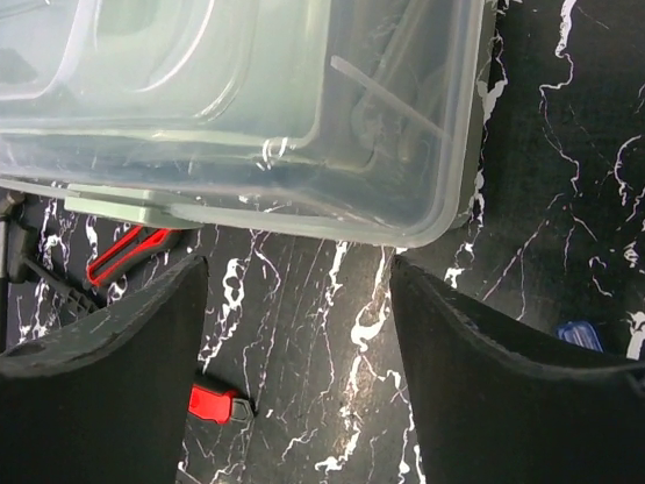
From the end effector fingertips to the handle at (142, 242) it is 34 centimeters.
